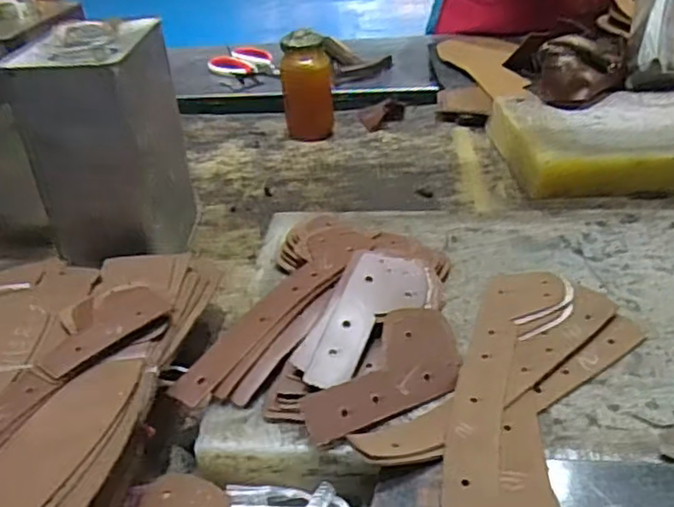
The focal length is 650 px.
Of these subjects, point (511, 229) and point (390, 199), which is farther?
point (390, 199)

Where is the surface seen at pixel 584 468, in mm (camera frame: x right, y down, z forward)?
(148, 128, 387)

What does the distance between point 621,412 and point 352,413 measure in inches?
6.98

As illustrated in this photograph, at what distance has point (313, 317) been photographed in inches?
18.98

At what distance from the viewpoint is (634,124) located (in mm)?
796

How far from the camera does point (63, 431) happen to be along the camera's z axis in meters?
0.389

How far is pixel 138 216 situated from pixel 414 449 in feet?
1.129

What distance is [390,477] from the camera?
15.33 inches

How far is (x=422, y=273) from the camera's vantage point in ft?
1.603

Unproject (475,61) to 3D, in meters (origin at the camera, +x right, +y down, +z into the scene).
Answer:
(0.217, -0.300, 1.014)

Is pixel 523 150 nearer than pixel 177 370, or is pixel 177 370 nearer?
pixel 177 370

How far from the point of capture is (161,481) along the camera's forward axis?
43.1cm

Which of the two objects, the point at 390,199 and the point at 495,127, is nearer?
the point at 390,199

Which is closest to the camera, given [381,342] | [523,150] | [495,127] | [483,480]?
[483,480]

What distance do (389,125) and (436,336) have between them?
0.544 metres

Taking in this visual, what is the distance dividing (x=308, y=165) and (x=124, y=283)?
0.390 meters

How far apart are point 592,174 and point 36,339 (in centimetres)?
59.2

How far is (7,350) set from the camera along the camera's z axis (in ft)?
1.546

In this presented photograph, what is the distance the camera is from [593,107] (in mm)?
852

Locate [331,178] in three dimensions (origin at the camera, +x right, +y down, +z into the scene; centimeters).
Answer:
(-0.7, -9.5, 82.6)

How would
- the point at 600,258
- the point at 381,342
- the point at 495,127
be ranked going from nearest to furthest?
1. the point at 381,342
2. the point at 600,258
3. the point at 495,127

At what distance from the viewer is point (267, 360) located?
0.463 m

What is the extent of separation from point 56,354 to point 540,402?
0.329 meters
